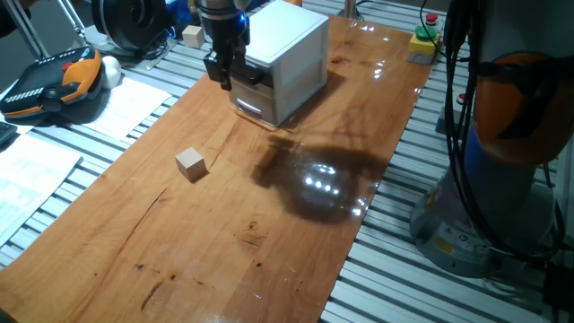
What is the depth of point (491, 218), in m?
0.661
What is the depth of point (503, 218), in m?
0.656
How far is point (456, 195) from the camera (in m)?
0.685
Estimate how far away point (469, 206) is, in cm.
67.0
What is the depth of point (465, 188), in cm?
67.3
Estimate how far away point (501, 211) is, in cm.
65.1
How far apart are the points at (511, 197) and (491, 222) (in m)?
0.052
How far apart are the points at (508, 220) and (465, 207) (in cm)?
6.7
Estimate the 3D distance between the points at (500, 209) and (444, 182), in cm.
9.8
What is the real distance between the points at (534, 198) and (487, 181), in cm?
7.8
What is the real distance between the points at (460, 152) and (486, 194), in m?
0.081
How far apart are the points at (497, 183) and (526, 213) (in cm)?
7.0
